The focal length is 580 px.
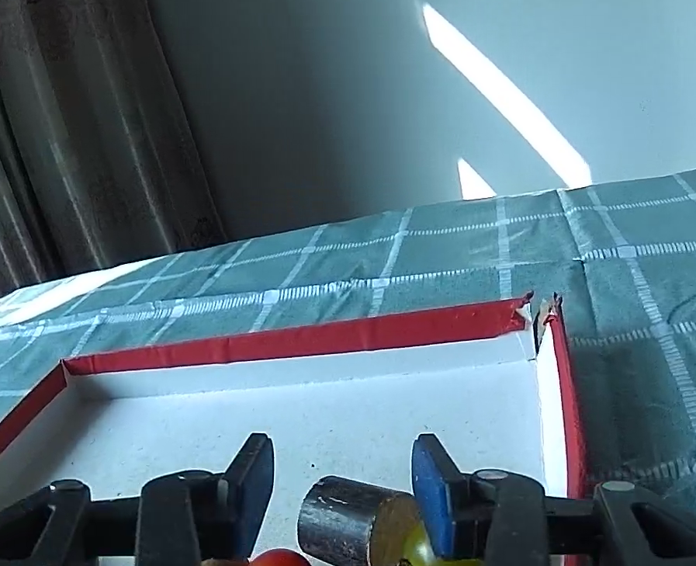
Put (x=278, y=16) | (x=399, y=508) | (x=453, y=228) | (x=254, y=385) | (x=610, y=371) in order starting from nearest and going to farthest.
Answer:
(x=399, y=508) → (x=610, y=371) → (x=254, y=385) → (x=453, y=228) → (x=278, y=16)

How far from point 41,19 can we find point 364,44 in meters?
0.69

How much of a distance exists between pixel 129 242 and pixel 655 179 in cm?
103.6

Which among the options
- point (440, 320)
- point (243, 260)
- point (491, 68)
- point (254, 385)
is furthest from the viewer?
point (491, 68)

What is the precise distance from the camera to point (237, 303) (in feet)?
1.53

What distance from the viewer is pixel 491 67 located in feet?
3.14

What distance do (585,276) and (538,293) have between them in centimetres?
3.9

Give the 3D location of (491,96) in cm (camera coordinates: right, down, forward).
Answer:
(25.6, -33.5, 98.2)

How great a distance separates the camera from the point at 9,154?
0.95m

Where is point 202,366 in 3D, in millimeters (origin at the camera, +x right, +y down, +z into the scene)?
(-89, 51, 346)

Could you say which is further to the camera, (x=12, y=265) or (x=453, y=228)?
(x=12, y=265)

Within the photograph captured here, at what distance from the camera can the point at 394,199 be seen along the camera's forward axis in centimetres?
118.4

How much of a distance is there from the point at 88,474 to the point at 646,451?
11.42 inches

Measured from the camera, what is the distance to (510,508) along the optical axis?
80 millimetres

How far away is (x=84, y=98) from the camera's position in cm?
111.4

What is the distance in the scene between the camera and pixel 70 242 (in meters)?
1.04

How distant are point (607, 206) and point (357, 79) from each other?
73.1cm

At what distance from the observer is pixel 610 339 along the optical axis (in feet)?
0.97

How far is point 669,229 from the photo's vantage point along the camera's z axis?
0.40 meters

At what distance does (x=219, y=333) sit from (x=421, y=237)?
0.20 meters

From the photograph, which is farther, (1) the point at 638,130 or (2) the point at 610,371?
(1) the point at 638,130

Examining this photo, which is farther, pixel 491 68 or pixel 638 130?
pixel 491 68

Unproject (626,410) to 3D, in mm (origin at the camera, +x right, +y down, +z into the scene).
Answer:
(128, 57, 241)
